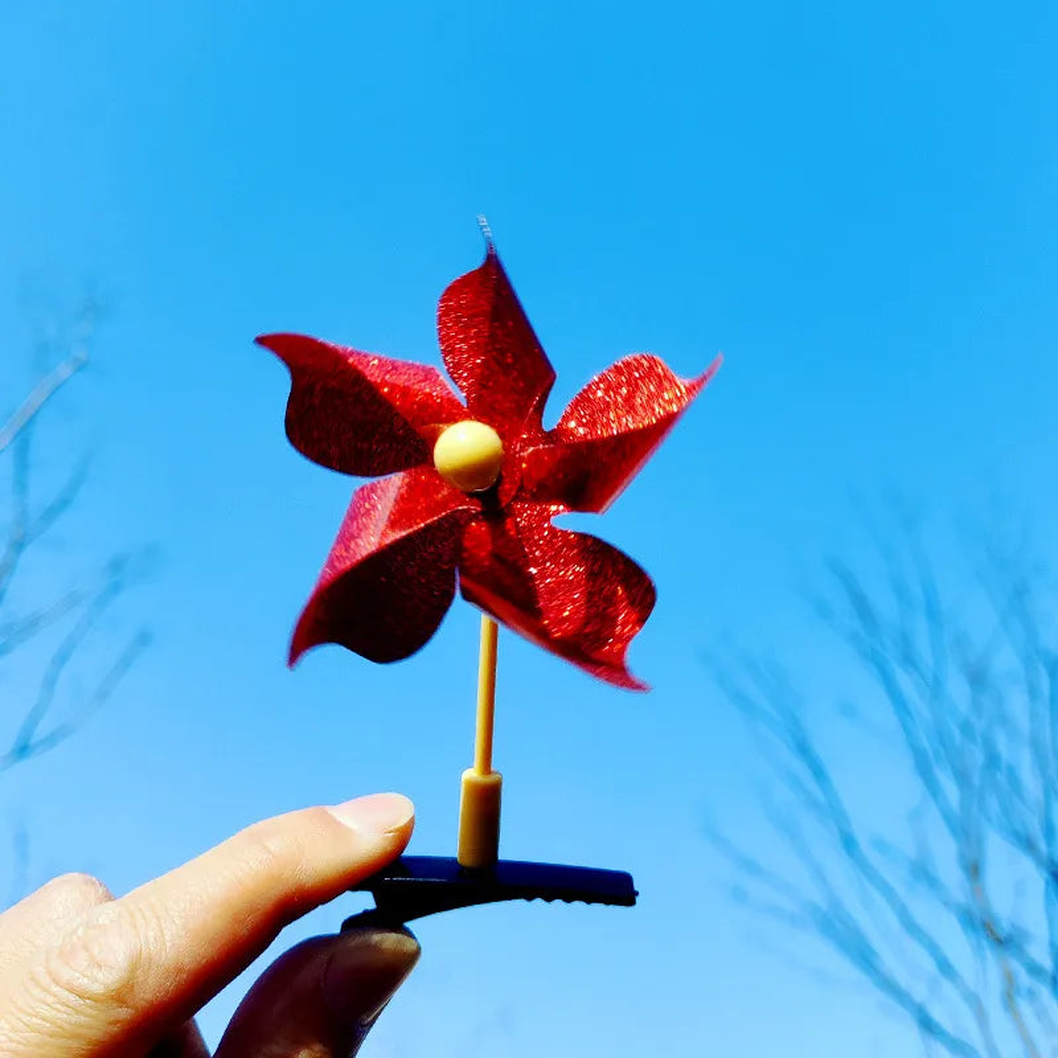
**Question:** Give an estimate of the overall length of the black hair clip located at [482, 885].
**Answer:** roughly 0.044m

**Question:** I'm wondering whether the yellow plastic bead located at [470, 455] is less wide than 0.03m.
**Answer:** yes

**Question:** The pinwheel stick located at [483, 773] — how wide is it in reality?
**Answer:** roughly 0.005m

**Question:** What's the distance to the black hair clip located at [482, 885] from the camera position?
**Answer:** roughly 0.253m

